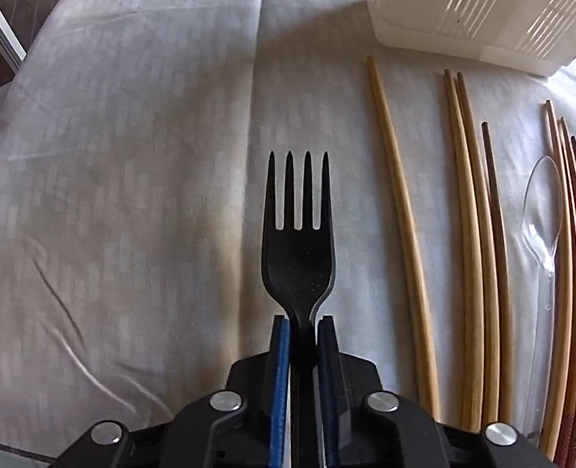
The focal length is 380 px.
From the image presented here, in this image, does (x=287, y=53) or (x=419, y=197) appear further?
(x=287, y=53)

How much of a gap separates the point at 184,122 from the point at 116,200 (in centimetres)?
4.7

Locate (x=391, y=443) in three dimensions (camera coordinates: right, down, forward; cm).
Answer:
(2.1, 4.3, 6.8)

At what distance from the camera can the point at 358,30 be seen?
190mm

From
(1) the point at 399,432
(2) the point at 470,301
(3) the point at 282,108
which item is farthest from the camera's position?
(3) the point at 282,108

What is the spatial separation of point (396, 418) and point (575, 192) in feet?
0.59

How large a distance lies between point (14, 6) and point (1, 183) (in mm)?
831

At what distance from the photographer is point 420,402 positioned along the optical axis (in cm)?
13.5

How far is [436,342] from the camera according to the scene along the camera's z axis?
0.14 meters

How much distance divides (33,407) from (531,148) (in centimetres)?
27.5

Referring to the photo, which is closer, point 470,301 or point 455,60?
point 470,301

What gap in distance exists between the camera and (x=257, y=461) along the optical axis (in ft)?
0.22

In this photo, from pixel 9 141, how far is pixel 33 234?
2.35 inches

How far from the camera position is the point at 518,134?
177 mm

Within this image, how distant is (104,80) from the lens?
17.1 cm

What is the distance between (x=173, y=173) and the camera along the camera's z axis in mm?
158

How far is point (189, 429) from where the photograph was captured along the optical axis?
69 mm

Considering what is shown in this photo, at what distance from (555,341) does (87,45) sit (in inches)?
11.55

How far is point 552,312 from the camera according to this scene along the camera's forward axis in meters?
0.15

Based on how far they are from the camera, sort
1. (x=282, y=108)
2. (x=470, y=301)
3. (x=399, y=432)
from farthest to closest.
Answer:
1. (x=282, y=108)
2. (x=470, y=301)
3. (x=399, y=432)

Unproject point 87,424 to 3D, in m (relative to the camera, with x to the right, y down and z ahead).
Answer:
(-0.082, 0.076, 0.124)

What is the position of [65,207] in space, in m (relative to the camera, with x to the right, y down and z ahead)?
(-0.100, -0.012, 0.151)

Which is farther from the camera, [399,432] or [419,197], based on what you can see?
[419,197]
